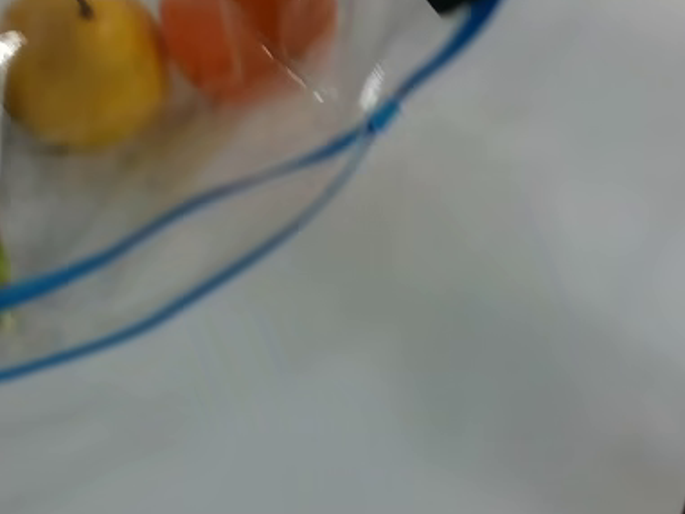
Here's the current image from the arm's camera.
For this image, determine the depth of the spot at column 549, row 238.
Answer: 446 mm
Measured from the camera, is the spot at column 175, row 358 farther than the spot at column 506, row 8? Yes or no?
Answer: no
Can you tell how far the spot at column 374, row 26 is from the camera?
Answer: 514 mm
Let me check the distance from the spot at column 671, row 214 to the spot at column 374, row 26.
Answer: 162 mm
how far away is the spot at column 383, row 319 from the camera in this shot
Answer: 426 mm
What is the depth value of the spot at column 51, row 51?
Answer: 425 mm
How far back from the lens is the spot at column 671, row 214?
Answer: 447 mm
